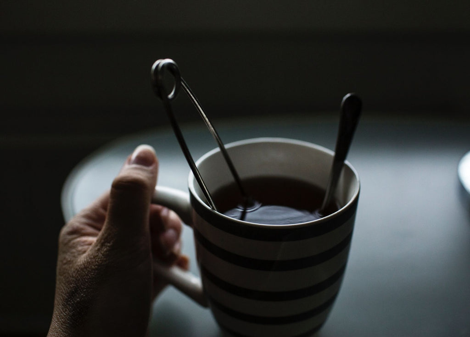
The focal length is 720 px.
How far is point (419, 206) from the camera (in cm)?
49.7
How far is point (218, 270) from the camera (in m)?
0.352
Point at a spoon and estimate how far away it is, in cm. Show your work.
Pixel: (342, 143)
Endpoints: (323, 216), (354, 94)
Size in the image = √((354 − 323)² + (216 − 94)²) = 126 px
Physical size ≈ 6.6 cm
Distance from the camera = focal length × physical size / size in the image = 720 × 6.6 / 126 = 37.7 cm
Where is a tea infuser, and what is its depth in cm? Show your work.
Pixel: (177, 130)
Endpoints: (157, 60), (246, 205)
Size in the image = √((246 − 157)² + (205 − 60)²) = 170 px
Physical size ≈ 7.9 cm
Distance from the camera = focal length × physical size / size in the image = 720 × 7.9 / 170 = 33.5 cm
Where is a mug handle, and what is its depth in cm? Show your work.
Pixel: (175, 271)
Endpoints: (169, 187), (194, 300)
Size in the image = √((194 − 169)² + (300 − 187)²) = 116 px
Physical size ≈ 6.4 cm
Distance from the camera = focal length × physical size / size in the image = 720 × 6.4 / 116 = 39.7 cm
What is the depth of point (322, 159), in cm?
39.1
